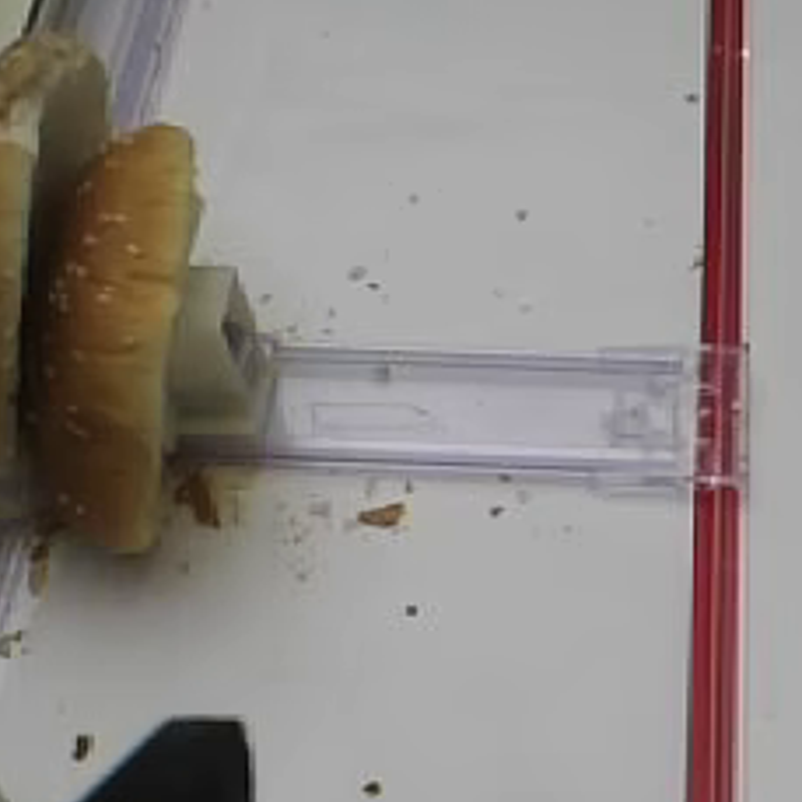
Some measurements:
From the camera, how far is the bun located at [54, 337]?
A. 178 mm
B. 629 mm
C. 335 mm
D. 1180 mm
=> C.
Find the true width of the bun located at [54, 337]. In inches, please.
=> 1.0 in
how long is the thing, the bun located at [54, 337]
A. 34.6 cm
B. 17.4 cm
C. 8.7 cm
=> C.
